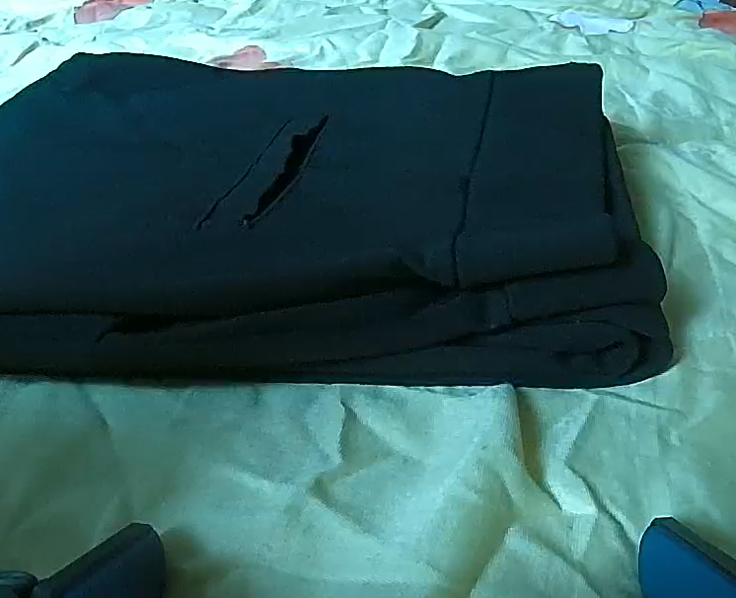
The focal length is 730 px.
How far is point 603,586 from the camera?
12.9 centimetres

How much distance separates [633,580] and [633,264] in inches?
3.18

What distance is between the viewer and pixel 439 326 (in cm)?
17.8

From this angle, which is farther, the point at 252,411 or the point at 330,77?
the point at 330,77

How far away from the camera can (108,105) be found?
0.962 ft

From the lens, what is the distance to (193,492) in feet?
0.510

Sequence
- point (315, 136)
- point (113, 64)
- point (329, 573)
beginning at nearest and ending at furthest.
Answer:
point (329, 573), point (315, 136), point (113, 64)

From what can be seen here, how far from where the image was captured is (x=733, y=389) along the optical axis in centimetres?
17.4

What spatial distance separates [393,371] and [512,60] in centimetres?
29.3

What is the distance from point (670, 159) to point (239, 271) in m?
0.200

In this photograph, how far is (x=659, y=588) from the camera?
114 millimetres

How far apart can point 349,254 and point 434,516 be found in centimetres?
6.9

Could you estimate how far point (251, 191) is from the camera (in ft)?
0.711

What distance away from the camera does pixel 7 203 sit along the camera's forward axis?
0.751 feet

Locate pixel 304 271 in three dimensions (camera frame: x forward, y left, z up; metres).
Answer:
(0.179, 0.016, 0.007)

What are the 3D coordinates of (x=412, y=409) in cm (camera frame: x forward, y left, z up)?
(17.6, -1.1, -2.6)

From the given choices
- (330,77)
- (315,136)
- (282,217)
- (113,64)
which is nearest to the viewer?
(282,217)

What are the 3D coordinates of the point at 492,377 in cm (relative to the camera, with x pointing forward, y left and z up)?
(18.0, -3.1, -1.9)

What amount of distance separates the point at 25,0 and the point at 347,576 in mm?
763

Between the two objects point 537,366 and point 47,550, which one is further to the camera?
point 537,366

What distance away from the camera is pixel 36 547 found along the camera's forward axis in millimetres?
142

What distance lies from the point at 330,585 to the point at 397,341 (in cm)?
6.6
